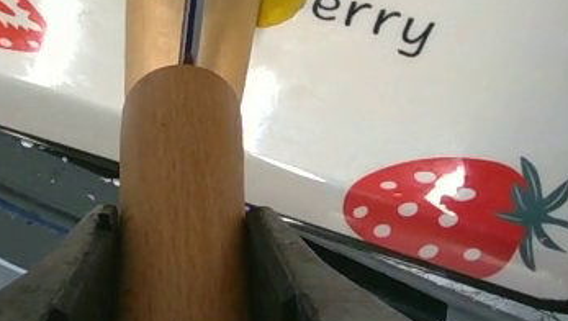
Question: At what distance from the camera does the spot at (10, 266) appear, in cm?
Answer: Looks like 42.7 centimetres.

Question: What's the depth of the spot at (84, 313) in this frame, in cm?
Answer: That's 8.6 centimetres.

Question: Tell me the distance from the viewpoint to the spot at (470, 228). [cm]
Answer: Roughly 30.5 centimetres from the viewpoint.

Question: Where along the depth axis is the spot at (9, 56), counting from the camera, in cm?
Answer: The camera is 29.5 centimetres from the spot at (9, 56).

